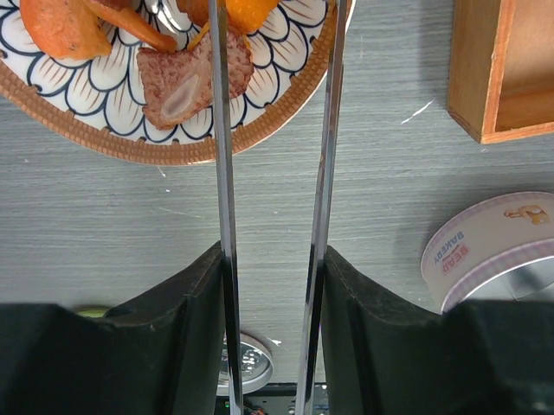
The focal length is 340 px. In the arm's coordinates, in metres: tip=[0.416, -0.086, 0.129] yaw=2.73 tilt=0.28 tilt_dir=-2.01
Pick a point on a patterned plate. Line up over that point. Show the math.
Patterned plate: at (89, 101)
Spot straight below the gripper: (273, 143)
Offset right in the image ~ -0.110 m
Offset up in the image ~ 0.036 m
Image right, in the arm's axes = (cos(yaw), sin(yaw)) = (cos(2.73), sin(2.73)) = (-0.916, 0.400)
Image up, in the arm's axes = (-sin(yaw), cos(yaw)) = (-0.400, -0.916)
Move = offset right * image right + offset up * image up = -0.110 * (-0.916, 0.400) + 0.036 * (-0.400, -0.916) = (0.086, -0.077) m
New position = tip + move = (0.416, -0.086) + (0.086, -0.077) = (0.502, -0.163) m
Distance to move = sqrt(0.086**2 + (-0.077)**2) = 0.115 m
Lined up to begin with (within 0.02 m)? 0.115 >= 0.02, so no
